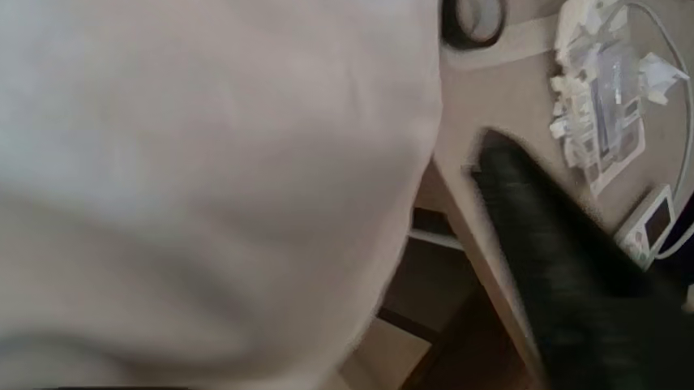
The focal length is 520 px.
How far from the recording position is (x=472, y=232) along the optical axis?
0.408m

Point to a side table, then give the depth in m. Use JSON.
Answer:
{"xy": [503, 82], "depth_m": 0.406}

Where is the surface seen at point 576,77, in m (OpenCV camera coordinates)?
(0.182, -0.095, 0.431)

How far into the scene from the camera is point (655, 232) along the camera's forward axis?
0.565m

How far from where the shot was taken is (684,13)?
593 millimetres

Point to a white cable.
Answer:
(681,74)

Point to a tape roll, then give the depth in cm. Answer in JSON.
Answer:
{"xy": [474, 8], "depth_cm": 35.7}

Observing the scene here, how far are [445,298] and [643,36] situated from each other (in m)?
0.402

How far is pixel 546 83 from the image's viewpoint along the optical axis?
0.443 m

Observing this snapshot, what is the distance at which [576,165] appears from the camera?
0.479m

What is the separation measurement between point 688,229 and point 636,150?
18.9cm

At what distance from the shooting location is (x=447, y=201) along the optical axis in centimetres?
39.5

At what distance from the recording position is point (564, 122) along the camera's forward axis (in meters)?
0.457

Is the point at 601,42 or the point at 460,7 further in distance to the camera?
the point at 601,42

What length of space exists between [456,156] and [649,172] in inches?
12.27

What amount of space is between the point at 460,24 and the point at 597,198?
0.258m

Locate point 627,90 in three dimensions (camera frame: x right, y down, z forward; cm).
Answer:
(23.4, -8.9, 45.6)

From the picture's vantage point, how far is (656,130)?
583 millimetres
